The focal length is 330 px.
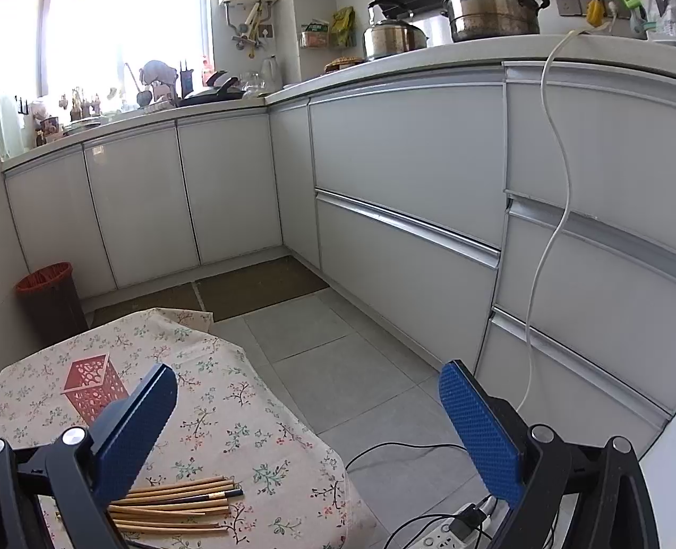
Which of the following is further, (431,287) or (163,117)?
(163,117)

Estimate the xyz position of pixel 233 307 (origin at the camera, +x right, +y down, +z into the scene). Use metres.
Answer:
(-0.399, 0.128, 1.206)

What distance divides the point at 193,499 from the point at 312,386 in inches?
21.46

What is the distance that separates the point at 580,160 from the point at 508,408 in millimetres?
433

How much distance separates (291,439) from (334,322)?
71.4cm

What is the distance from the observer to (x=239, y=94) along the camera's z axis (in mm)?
1312

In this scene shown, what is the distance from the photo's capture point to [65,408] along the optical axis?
0.392 m

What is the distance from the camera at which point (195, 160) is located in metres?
1.189

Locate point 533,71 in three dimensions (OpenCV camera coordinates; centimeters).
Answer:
(29.5, -29.3, 34.6)

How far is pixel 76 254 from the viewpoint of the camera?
3.403ft

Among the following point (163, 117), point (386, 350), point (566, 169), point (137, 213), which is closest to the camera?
point (566, 169)

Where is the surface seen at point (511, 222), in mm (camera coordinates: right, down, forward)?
(297, -87, 497)

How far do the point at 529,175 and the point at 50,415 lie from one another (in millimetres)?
896

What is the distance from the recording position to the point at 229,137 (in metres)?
1.225

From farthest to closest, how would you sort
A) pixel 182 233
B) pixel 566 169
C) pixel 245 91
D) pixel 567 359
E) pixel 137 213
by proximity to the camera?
pixel 245 91 > pixel 182 233 > pixel 137 213 > pixel 567 359 > pixel 566 169

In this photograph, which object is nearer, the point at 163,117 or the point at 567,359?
the point at 567,359

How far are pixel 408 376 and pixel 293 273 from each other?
2.496ft

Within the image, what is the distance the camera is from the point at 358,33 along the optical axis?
53.63 inches

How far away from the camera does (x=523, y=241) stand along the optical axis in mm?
483

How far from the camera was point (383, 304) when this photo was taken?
3.044ft

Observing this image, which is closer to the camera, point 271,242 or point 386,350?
point 386,350

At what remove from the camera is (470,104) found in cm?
48.6

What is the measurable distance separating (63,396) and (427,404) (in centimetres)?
80.6
